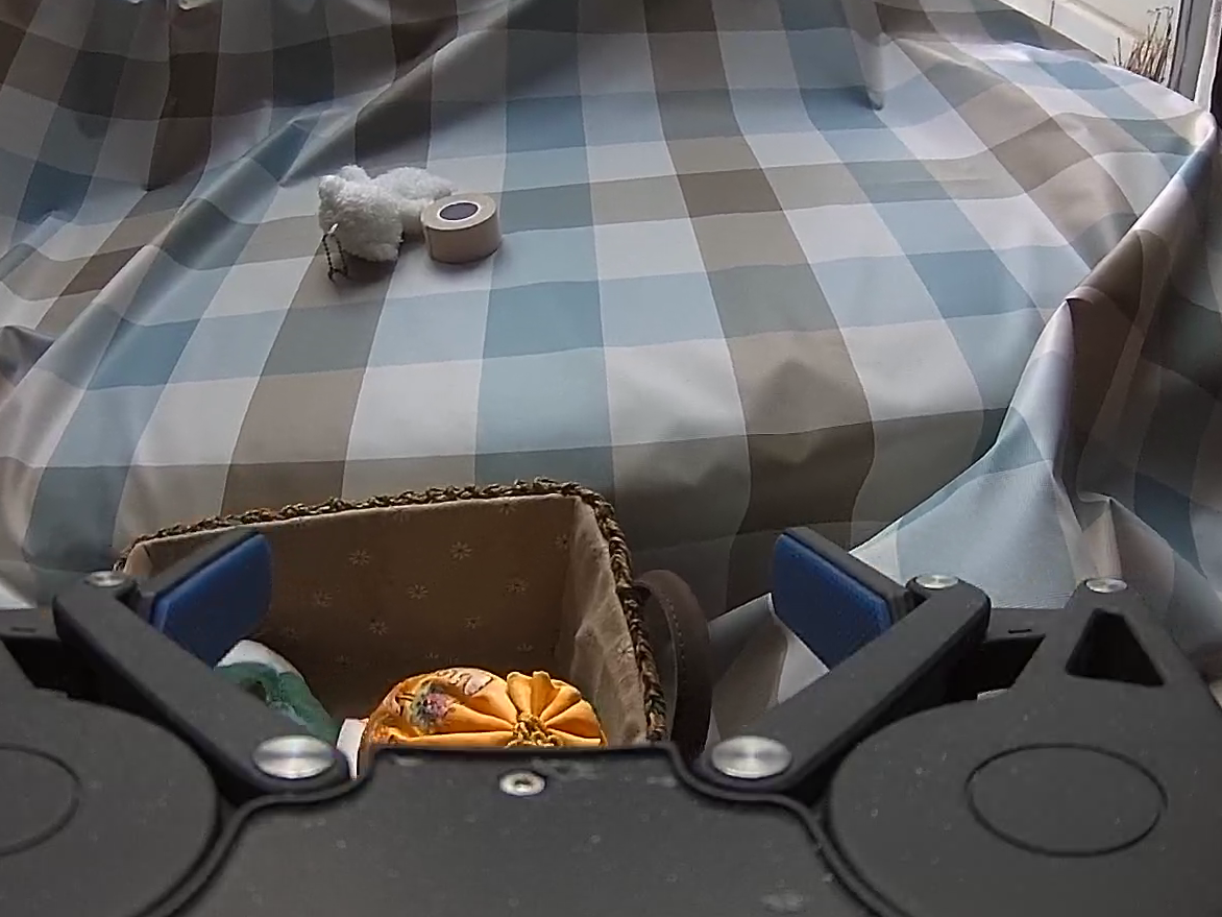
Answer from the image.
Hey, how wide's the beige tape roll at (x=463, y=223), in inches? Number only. 1.8
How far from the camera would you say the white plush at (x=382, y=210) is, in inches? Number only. 18.4
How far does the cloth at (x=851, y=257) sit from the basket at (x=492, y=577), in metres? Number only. 0.274
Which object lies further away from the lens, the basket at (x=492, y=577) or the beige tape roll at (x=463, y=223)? beige tape roll
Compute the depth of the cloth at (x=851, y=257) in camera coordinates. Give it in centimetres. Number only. 42.9
